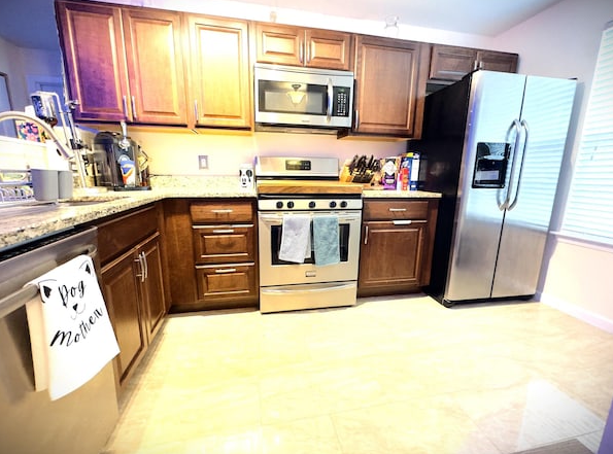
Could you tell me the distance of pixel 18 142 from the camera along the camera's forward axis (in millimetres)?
1342

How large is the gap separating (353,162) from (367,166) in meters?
0.13

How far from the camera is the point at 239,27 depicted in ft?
6.14

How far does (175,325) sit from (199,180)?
3.94 ft

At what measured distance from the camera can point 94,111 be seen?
185cm

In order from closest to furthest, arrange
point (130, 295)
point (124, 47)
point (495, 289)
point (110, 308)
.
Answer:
point (110, 308)
point (130, 295)
point (124, 47)
point (495, 289)

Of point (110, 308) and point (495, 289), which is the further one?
point (495, 289)

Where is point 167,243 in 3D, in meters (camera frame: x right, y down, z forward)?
(-0.97, 0.11, 1.81)

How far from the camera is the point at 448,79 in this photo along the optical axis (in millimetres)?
2268

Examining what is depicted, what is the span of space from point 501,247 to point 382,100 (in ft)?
5.18

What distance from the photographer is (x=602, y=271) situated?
5.98 ft

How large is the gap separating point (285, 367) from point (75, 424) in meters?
0.90

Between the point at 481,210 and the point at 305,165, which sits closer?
the point at 481,210

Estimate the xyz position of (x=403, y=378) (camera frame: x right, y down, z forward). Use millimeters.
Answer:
(526, 819, 1376)

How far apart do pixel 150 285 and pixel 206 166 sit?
1183mm

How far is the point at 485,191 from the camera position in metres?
1.94

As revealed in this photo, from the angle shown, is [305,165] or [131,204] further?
[305,165]

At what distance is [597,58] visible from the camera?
5.89 feet

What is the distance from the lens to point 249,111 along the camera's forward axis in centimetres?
200

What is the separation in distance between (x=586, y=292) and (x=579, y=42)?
1.92 m

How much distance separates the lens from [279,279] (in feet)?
6.41

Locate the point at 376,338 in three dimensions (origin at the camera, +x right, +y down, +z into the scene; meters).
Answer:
(0.48, 0.75, 1.72)

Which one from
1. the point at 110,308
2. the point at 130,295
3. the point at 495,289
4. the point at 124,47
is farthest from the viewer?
the point at 495,289
